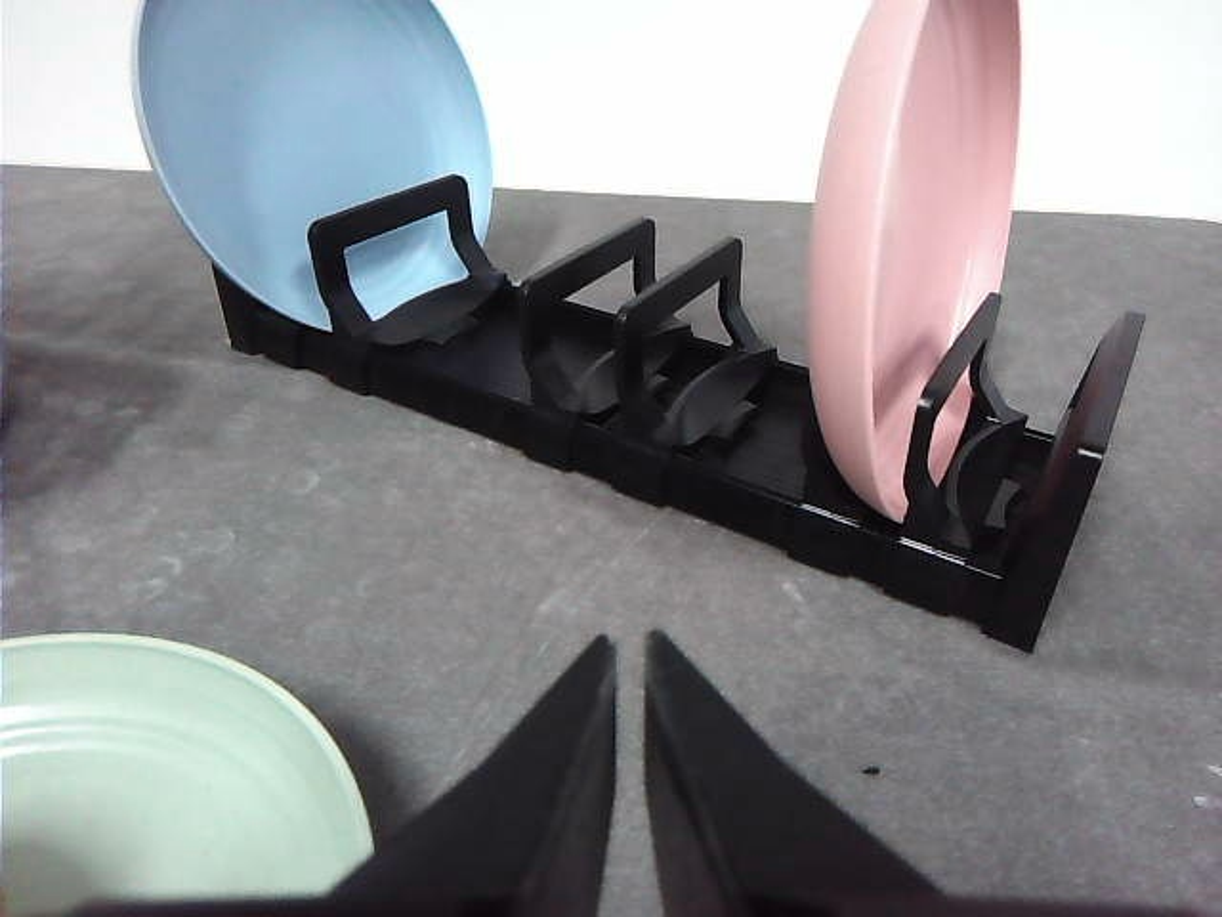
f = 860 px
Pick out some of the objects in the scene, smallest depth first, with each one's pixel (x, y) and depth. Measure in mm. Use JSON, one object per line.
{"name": "light green plate", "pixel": [138, 768], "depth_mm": 232}
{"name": "pink plate", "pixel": [911, 213], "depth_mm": 334}
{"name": "black dish rack", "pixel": [665, 390], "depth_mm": 411}
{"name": "light blue plate", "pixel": [260, 121], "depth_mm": 415}

